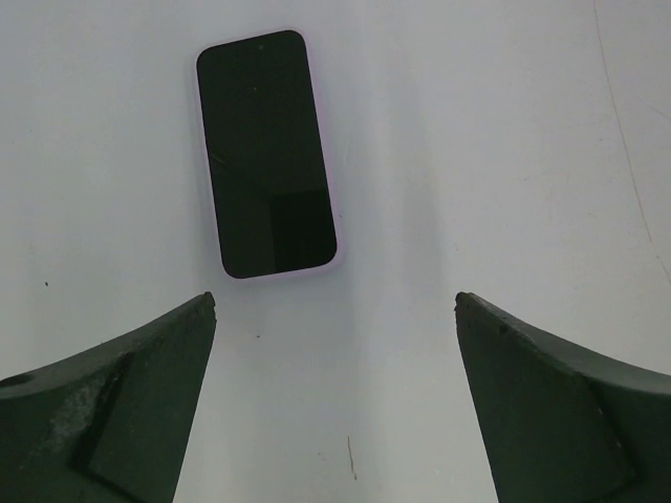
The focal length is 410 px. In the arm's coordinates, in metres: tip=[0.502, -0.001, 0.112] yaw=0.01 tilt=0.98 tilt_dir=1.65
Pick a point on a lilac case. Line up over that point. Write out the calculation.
Lilac case: pixel (337, 259)
Where the gripper would land: (353, 299)
Error right in the picture ≈ -0.009 m
Error up in the picture ≈ 0.024 m
Picture right, in the arm's axes = (cos(yaw), sin(yaw)) = (cos(0.01), sin(0.01)) = (1.000, 0.010)
Picture up, in the arm's axes = (-sin(yaw), cos(yaw)) = (-0.010, 1.000)
Move = error right × picture right + error up × picture up = -0.009 × (1.000, 0.010) + 0.024 × (-0.010, 1.000) = (-0.009, 0.024) m
Goal = tip + move = (0.502, -0.001) + (-0.009, 0.024) = (0.493, 0.023) m
Length of the move = √((-0.009)² + 0.024²) = 0.026 m
Lined up before moving (within 0.02 m)? 0.026 ≥ 0.02, so no
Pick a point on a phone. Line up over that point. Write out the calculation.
Phone: pixel (274, 204)
Where the gripper would land: (353, 299)
Error right in the picture ≈ -0.045 m
Error up in the picture ≈ 0.056 m
Picture right, in the arm's axes = (cos(yaw), sin(yaw)) = (cos(0.01), sin(0.01)) = (1.000, 0.010)
Picture up, in the arm's axes = (-sin(yaw), cos(yaw)) = (-0.010, 1.000)
Move = error right × picture right + error up × picture up = -0.045 × (1.000, 0.010) + 0.056 × (-0.010, 1.000) = (-0.046, 0.056) m
Goal = tip + move = (0.502, -0.001) + (-0.046, 0.056) = (0.456, 0.055) m
Length of the move = √((-0.046)² + 0.056²) = 0.072 m
Lined up before moving (within 0.02 m)? 0.072 ≥ 0.02, so no
